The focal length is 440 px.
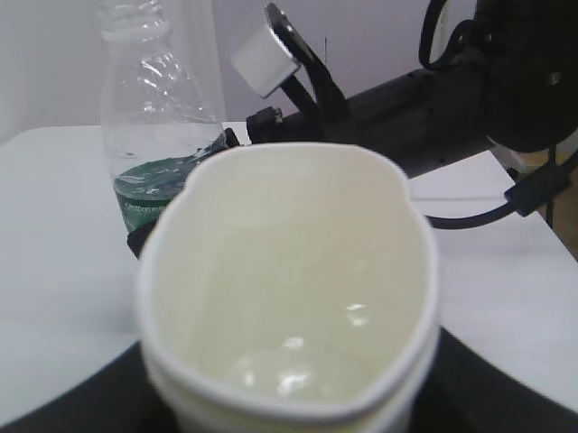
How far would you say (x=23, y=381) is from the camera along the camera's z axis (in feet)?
0.799

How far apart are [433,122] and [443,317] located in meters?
0.120

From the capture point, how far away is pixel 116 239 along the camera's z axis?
357 mm

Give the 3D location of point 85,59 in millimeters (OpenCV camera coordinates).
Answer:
(-319, -222, 702)

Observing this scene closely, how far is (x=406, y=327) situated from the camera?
0.305ft

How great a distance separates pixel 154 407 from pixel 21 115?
0.623m

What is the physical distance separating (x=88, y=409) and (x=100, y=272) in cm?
27.6

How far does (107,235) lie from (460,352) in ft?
1.082

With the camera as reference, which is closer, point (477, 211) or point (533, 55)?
point (533, 55)

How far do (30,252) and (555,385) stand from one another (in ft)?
1.183

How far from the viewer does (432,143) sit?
22.9 centimetres

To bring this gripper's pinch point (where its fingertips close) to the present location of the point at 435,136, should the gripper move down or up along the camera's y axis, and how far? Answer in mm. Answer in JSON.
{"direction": "up", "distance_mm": 65}

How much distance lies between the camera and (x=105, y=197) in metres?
0.417

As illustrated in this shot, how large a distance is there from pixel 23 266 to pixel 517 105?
0.341m

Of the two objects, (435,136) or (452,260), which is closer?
(435,136)

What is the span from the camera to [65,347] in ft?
0.862

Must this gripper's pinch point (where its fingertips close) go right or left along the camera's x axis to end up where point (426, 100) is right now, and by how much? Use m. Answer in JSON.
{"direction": "right", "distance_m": 0.067}

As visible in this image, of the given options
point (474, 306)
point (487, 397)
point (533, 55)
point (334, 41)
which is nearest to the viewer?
point (487, 397)

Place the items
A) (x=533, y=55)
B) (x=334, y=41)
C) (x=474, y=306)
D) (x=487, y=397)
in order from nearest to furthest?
(x=487, y=397), (x=533, y=55), (x=474, y=306), (x=334, y=41)

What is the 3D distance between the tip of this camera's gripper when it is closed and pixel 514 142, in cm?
16.5

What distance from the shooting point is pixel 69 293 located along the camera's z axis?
0.303m

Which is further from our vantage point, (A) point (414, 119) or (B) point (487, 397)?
(A) point (414, 119)

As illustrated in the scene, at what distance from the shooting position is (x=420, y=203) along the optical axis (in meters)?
0.382

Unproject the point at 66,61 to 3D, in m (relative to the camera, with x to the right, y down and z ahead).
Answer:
(-0.327, -0.206, 0.659)

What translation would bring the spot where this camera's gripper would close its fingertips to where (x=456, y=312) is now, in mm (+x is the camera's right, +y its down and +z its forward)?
(100, 36, 152)

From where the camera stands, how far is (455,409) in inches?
2.57

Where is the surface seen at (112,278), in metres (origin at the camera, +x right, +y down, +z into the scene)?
(-0.125, 0.054, 0.315)
